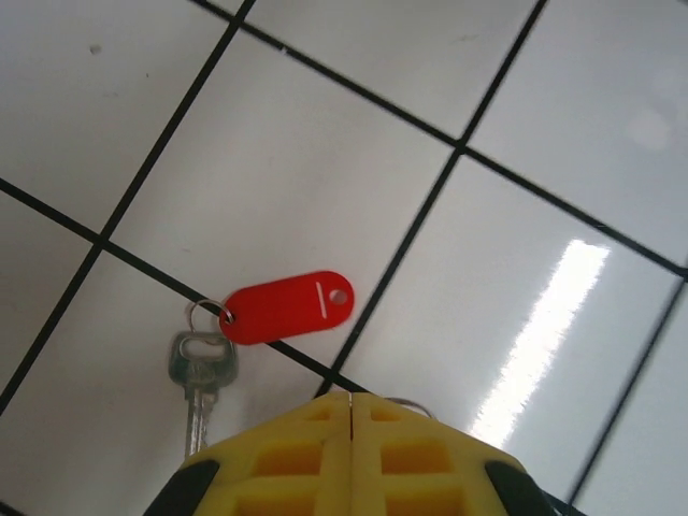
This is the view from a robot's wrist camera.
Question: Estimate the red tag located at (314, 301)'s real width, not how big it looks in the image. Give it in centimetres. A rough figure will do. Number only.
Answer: 2

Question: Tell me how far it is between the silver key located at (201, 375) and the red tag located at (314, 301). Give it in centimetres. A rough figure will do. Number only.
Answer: 5

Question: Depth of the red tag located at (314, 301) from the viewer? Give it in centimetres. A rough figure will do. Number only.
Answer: 15

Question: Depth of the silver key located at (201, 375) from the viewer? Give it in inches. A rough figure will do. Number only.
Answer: 6

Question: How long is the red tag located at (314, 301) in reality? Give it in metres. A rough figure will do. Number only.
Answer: 0.05

